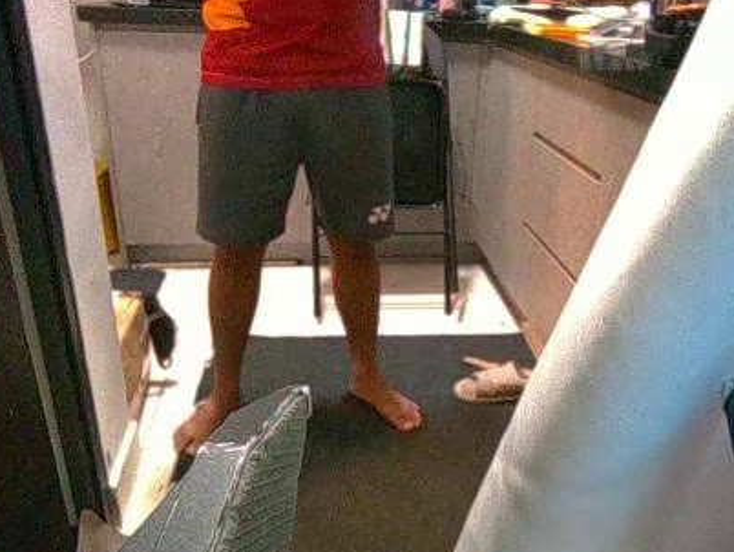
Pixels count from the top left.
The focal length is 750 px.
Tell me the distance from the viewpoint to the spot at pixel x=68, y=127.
42.7 inches.
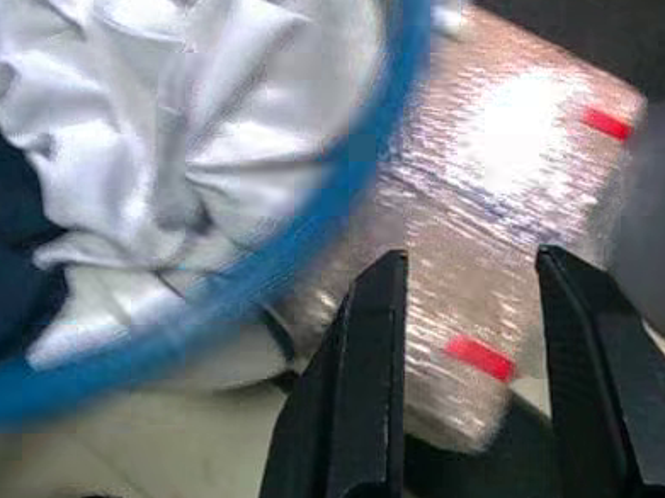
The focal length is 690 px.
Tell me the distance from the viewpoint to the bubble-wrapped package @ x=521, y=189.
20.6 inches.
